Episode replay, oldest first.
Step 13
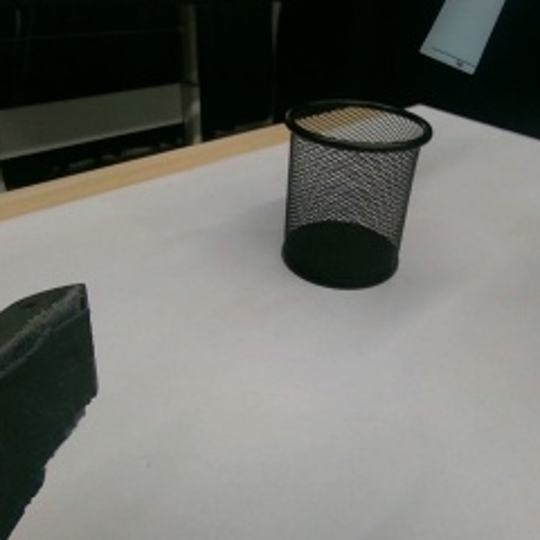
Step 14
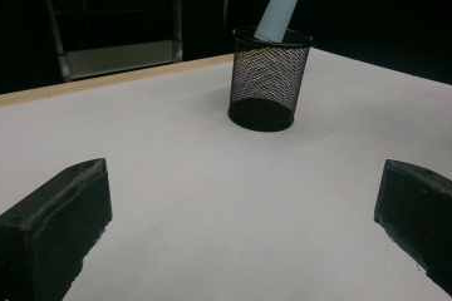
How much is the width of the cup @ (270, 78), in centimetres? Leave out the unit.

7.4

